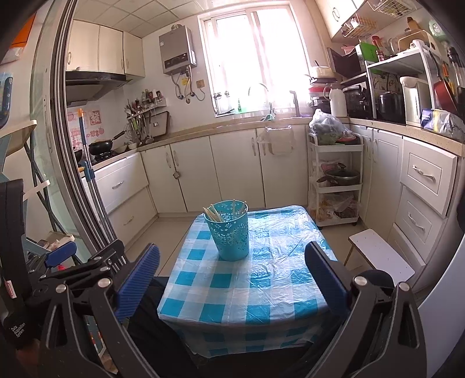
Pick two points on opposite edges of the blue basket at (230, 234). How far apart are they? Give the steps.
Real size ≈ 19.1 cm
Edge pixels: (225, 201), (227, 260)
Size in pixels = √((227 − 225)² + (260 − 201)²) = 59 px
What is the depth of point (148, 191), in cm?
163.4
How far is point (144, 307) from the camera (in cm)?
36.8
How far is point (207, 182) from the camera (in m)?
1.51
